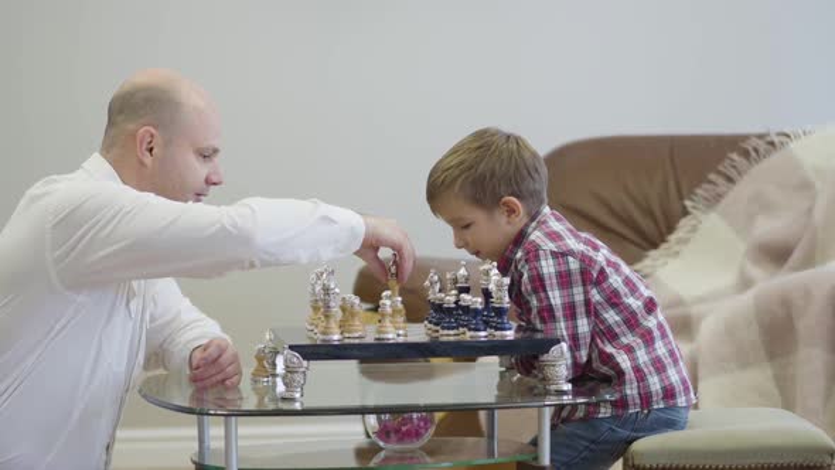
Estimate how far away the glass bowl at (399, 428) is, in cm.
313.5
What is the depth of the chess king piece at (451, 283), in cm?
330.4
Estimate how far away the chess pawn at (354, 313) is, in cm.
316.9
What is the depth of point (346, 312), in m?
3.171
